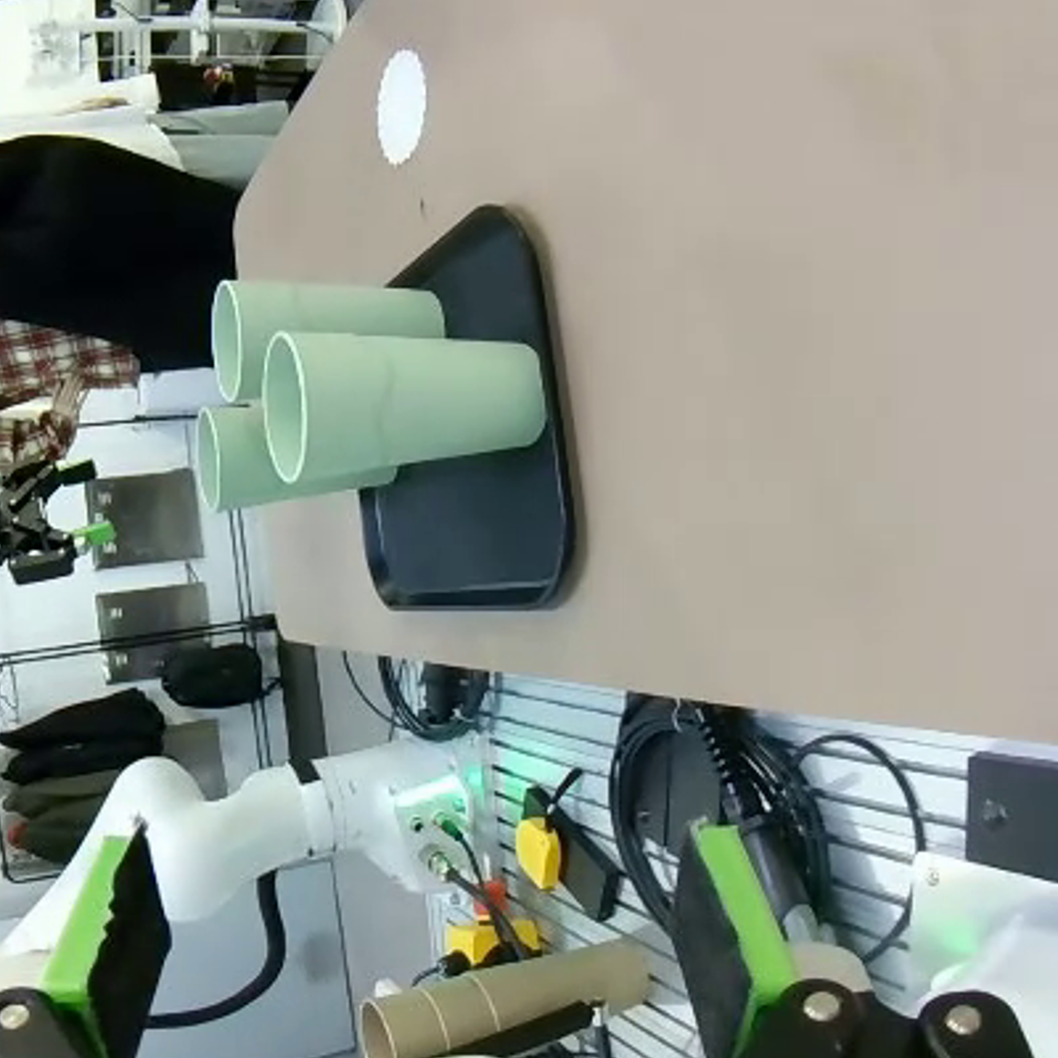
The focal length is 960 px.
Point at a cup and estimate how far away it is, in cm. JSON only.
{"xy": [355, 406], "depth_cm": 51.3}
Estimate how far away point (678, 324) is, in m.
0.45
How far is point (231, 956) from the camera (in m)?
4.34
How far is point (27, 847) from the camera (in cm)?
410.1
